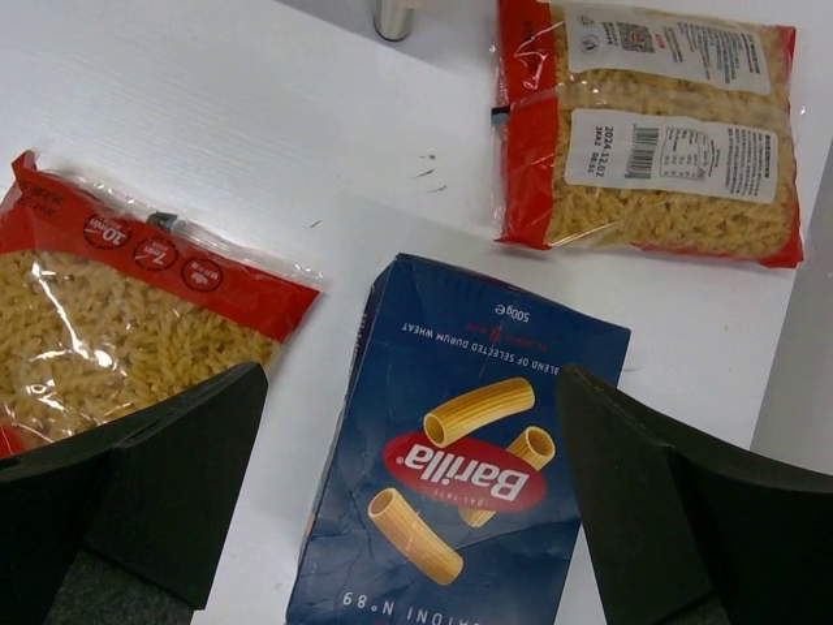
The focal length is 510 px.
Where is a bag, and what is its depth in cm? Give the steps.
Position in the image: (646, 136)
Opposite edges: (505, 122), (791, 143)
Size in the image = √((791 − 505)² + (143 − 122)²) = 287 px
Real size ≈ 19.1 cm
Distance = focal length × real size / size in the image = 510 × 19.1 / 287 = 33.9 cm
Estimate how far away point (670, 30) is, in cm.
33.0
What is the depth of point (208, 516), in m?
0.113
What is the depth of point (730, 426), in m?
0.379
